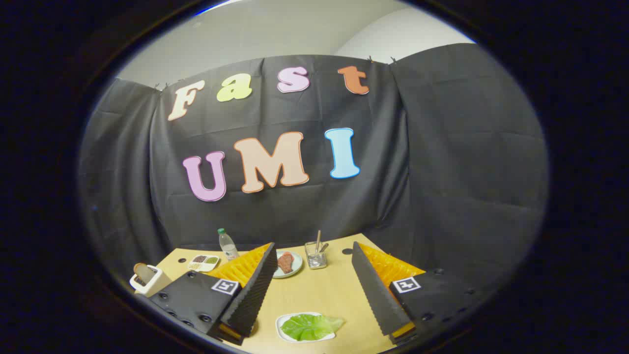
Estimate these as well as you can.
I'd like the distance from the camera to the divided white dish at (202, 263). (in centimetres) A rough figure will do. 53
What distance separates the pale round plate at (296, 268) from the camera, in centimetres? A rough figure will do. 57
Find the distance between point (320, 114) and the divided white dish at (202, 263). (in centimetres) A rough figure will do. 107
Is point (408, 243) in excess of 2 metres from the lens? Nope
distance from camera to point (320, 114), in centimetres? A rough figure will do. 80
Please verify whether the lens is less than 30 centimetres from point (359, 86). Nope
